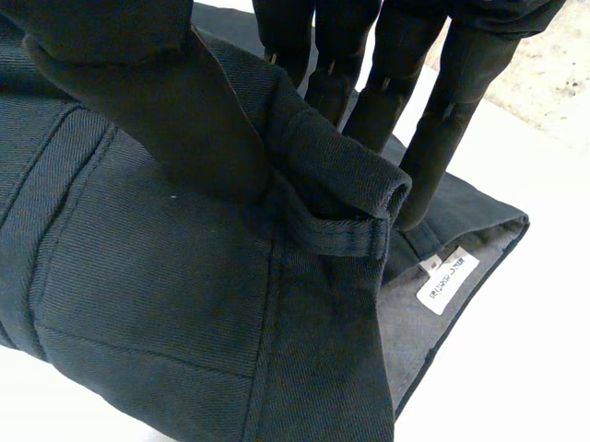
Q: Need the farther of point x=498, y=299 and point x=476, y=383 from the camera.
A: point x=498, y=299
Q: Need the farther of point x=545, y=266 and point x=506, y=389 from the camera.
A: point x=545, y=266
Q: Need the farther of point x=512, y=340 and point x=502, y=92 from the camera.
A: point x=502, y=92
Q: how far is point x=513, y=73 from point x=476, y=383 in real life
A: 22.5 inches
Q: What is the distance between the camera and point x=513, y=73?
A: 22.9 inches
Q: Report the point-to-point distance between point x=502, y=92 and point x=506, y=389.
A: 22.1 inches
